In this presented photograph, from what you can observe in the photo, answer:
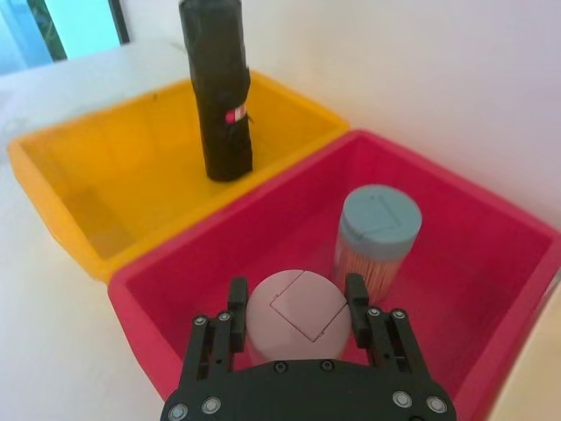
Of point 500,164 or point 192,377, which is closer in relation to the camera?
point 192,377

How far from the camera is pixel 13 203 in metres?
0.303

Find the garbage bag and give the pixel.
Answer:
[221,105]

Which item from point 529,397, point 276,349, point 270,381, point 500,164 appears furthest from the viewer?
point 500,164

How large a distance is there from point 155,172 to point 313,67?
0.194 m

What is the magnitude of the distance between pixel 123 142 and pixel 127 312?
20.8 cm

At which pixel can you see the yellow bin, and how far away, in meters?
(106, 188), 0.341 meters

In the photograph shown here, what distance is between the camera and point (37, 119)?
0.444 metres

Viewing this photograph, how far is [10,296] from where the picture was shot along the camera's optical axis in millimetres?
249

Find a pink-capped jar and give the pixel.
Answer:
[294,320]

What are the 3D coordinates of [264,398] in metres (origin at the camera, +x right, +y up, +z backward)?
(-0.005, -0.057, -0.103)

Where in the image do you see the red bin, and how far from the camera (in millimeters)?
[491,290], 257 millimeters

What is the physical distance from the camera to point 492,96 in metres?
0.249

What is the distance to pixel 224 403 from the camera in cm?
10.2

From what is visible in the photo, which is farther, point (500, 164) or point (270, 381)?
point (500, 164)

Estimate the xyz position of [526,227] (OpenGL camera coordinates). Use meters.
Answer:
(0.157, -0.011, -0.220)

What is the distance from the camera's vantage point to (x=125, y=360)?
0.222 metres

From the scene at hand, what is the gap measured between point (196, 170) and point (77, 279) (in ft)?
0.489

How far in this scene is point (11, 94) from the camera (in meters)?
0.479

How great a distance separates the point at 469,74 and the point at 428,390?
0.235 meters

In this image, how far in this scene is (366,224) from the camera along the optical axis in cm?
18.2
